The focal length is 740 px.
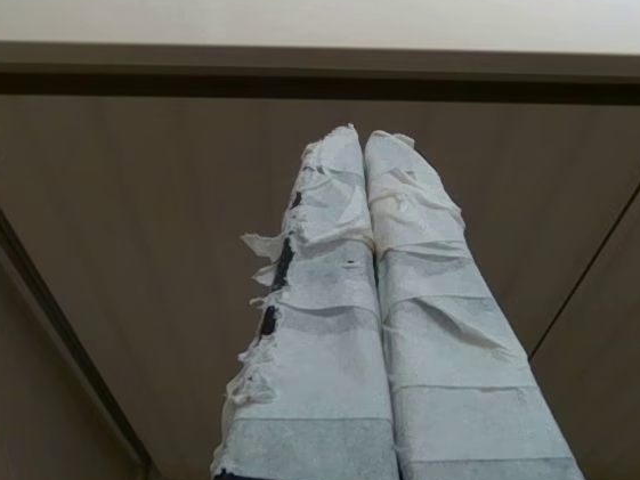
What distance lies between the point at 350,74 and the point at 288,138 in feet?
0.187

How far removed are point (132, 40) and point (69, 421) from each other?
0.559m

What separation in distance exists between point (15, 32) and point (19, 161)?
0.103 meters

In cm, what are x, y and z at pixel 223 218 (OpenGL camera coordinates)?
(-6.6, 1.5, -49.8)

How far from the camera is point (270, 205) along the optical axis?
1.596 feet

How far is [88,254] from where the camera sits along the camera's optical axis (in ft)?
1.784

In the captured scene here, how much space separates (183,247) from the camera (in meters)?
0.535

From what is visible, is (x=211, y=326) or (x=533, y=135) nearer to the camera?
(x=533, y=135)

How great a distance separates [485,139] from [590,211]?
0.109 meters

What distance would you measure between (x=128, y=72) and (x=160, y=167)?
7.5 cm

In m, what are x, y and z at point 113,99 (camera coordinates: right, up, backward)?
(-0.113, 0.077, -0.401)

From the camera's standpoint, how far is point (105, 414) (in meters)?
0.914

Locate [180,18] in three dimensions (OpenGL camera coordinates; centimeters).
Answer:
(-7.2, 11.4, -37.6)

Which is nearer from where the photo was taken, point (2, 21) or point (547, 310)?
point (2, 21)

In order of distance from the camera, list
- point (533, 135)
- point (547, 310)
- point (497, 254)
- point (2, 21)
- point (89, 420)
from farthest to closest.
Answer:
point (89, 420) → point (547, 310) → point (497, 254) → point (533, 135) → point (2, 21)

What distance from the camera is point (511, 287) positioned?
1.902ft

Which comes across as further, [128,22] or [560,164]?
[560,164]

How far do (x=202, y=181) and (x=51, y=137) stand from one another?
3.68 inches

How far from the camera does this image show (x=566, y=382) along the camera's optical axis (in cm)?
74.9

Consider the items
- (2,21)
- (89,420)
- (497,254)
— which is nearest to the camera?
(2,21)

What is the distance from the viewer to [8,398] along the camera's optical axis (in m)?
0.644

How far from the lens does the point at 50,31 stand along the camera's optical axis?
368 mm

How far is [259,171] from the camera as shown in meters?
0.455
